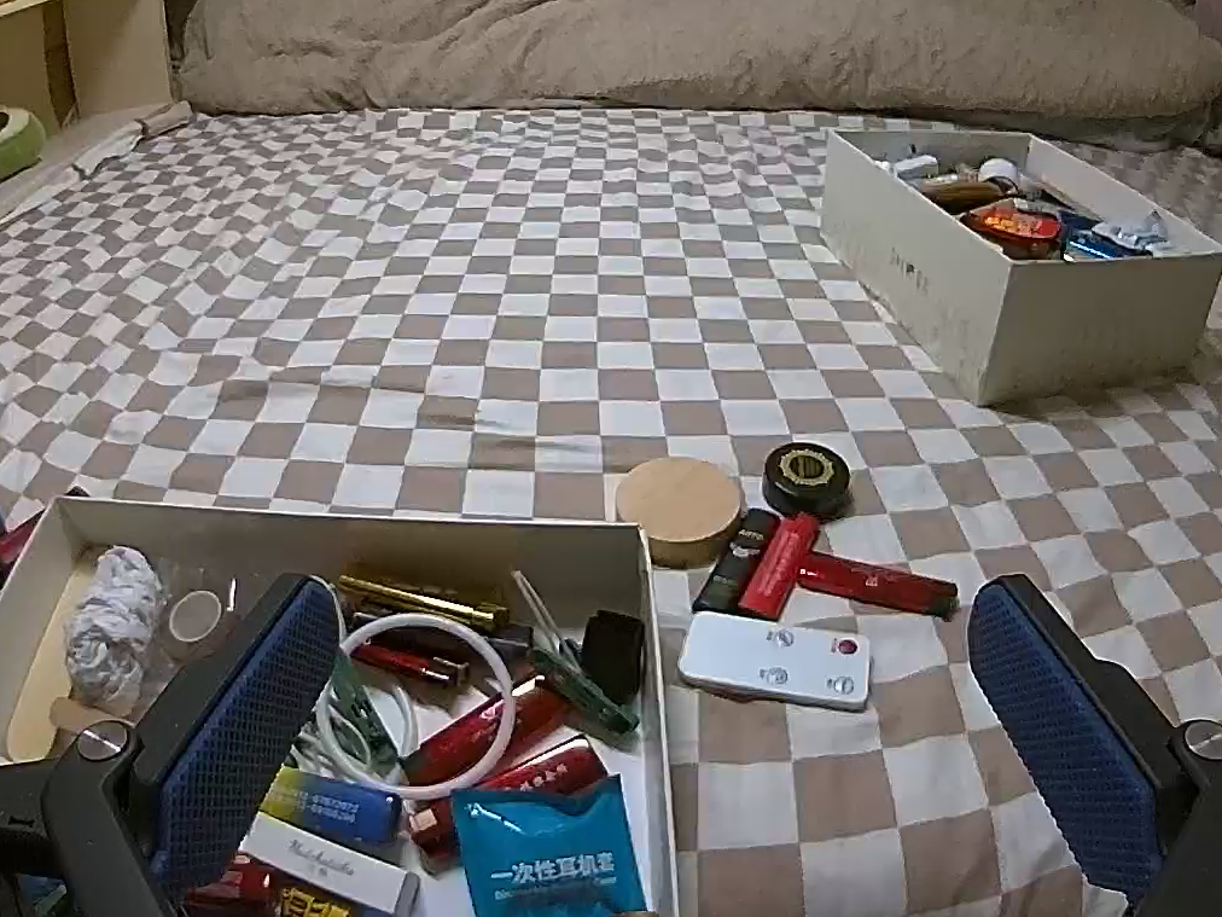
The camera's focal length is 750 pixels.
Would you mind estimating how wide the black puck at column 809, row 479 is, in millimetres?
48 mm.

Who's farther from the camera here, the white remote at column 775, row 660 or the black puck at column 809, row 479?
The black puck.

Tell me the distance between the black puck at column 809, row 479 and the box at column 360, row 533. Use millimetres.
232 mm.

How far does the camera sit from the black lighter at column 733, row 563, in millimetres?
354 mm.

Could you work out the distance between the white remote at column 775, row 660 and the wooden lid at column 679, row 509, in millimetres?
100 mm.

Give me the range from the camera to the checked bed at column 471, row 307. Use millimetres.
581 mm.

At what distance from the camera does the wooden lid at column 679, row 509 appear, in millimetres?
377 mm.

